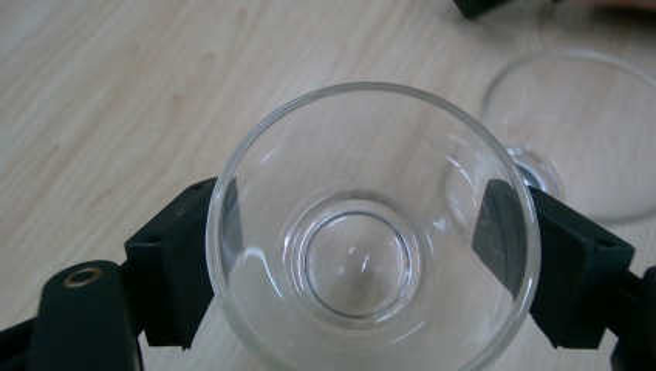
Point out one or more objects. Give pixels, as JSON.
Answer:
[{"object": "clear glass cup", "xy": [372, 232]}]

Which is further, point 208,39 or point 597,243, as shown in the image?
point 208,39

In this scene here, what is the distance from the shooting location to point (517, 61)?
0.233 m

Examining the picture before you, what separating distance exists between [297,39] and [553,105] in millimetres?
186

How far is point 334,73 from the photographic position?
245 millimetres

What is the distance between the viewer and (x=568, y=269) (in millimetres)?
69

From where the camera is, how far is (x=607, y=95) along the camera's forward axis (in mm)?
217

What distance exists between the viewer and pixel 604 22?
23.6 centimetres

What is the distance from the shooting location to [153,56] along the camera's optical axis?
268 millimetres

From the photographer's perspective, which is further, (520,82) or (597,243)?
(520,82)

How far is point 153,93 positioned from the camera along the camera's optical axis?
0.255 meters

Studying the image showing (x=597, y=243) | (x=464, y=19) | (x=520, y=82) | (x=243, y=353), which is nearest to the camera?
(x=597, y=243)

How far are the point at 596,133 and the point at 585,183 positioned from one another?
0.116 feet

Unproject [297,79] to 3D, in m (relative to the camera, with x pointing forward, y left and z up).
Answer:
(0.247, 0.022, 0.078)

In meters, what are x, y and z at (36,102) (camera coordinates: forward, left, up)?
(0.264, 0.232, 0.066)

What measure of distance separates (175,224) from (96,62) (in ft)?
0.907

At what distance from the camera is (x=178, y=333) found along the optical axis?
0.071 metres

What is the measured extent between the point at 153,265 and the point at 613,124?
0.263m
